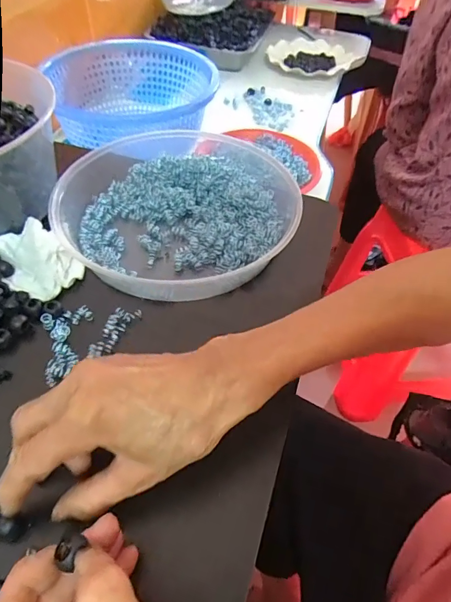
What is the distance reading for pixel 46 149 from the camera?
0.401m

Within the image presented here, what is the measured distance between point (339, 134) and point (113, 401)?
7.558 ft

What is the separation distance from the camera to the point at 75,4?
2.377ft

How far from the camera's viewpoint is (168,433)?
8.50 inches

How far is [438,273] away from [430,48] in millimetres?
528

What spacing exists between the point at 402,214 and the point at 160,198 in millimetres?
571

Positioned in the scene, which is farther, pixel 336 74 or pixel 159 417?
pixel 336 74

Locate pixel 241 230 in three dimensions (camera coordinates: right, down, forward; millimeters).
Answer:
(15, -69, 402)

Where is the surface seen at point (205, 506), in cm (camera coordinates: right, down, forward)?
(-1.4, 13.8, 28.0)

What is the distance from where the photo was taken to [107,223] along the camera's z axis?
416 millimetres

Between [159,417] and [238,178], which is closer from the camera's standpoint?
[159,417]

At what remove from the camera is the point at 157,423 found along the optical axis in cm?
21.5

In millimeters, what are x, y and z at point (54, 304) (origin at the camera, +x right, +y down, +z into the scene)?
(-139, 3, 337)

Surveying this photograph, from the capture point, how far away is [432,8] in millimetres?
616

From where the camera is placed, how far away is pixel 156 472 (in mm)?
224

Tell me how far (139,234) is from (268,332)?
0.644 ft

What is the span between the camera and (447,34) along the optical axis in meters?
0.597

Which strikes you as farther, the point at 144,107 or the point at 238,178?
the point at 144,107

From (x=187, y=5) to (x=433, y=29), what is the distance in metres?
0.606

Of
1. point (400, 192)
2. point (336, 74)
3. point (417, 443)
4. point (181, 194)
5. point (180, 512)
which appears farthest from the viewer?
point (336, 74)

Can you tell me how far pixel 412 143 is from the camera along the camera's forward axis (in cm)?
76.6

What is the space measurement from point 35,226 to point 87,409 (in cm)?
21.9

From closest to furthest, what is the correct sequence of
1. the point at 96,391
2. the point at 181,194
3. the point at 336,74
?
the point at 96,391 → the point at 181,194 → the point at 336,74
